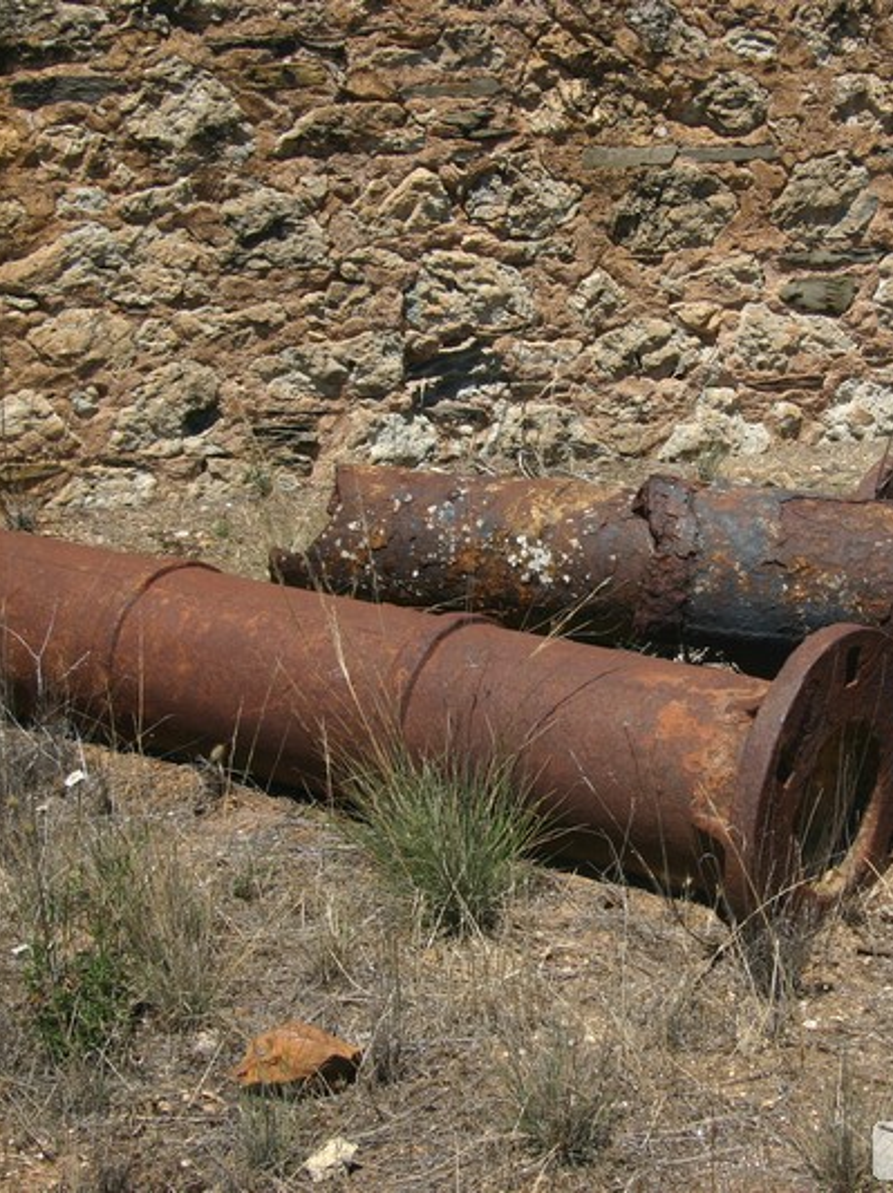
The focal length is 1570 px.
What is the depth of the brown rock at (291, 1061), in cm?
290.2
